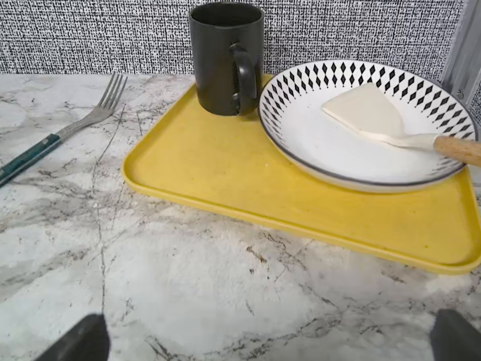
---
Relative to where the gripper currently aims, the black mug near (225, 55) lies 2 inches left and 0 inches up.
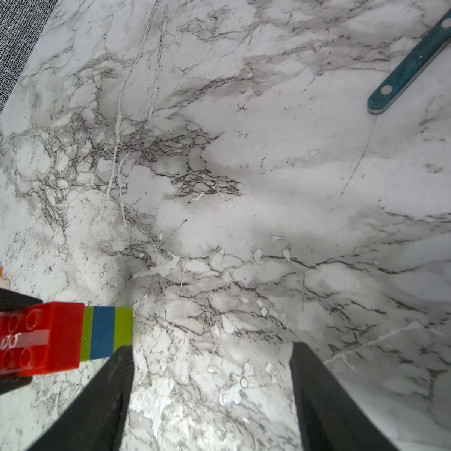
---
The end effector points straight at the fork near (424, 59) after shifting 5 inches right and 4 inches up.
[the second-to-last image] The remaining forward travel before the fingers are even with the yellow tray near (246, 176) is 8 inches.
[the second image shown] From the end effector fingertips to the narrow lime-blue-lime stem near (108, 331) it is 4 inches.
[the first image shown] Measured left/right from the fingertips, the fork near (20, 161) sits 9 inches left.
